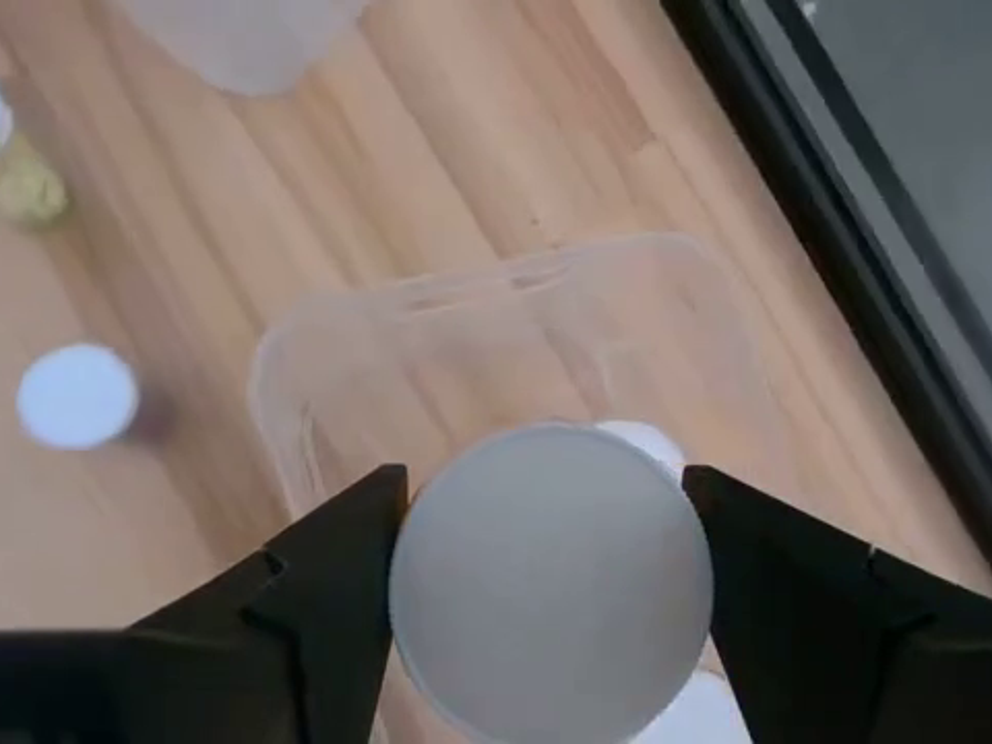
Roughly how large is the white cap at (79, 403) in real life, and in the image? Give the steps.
True size ≈ 2.6 cm
Edges: (58, 349), (96, 445)
Size in pixels = √((96 − 58)² + (445 − 349)²) = 103 px
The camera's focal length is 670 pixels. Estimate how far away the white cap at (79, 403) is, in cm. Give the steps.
Depth = focal length × true size ÷ size in pixels = 670 × 2.6 ÷ 103 = 16.9 cm
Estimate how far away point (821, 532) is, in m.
0.079
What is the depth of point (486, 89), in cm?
27.5
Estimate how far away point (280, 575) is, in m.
0.067
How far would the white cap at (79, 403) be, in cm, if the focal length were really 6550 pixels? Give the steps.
Depth = focal length × true size ÷ size in pixels = 6550 × 2.6 ÷ 103 = 165.3 cm
